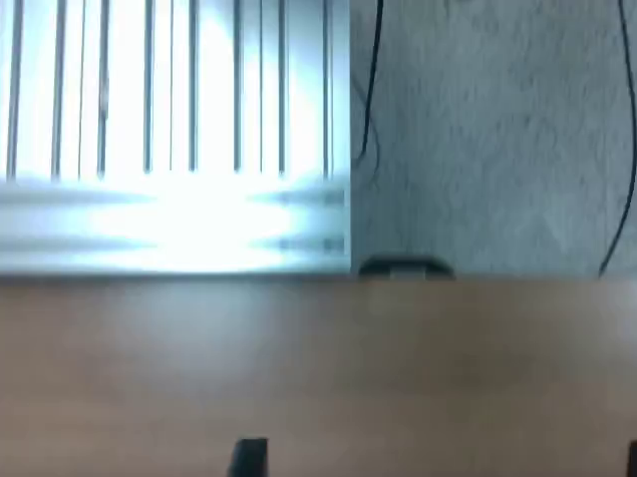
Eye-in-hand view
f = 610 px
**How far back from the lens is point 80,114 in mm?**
414

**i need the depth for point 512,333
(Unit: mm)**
453

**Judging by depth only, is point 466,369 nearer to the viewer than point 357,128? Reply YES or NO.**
YES

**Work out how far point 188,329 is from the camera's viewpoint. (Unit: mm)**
455

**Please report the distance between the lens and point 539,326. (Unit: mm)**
453

